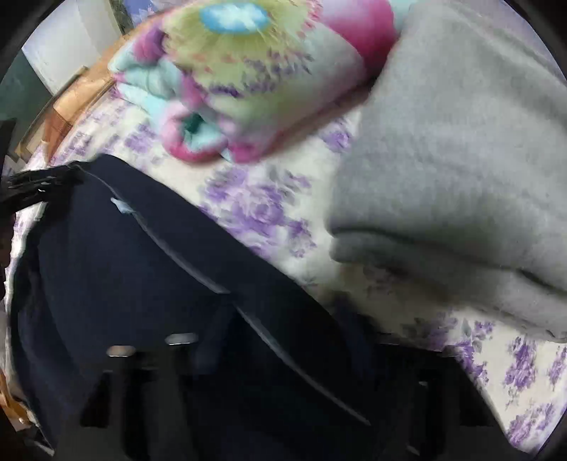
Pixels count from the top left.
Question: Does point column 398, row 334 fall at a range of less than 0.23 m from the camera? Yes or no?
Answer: yes

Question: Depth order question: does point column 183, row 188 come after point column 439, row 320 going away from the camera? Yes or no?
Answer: yes

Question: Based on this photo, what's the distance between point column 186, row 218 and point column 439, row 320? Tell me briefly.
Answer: Estimated: 0.158 m.

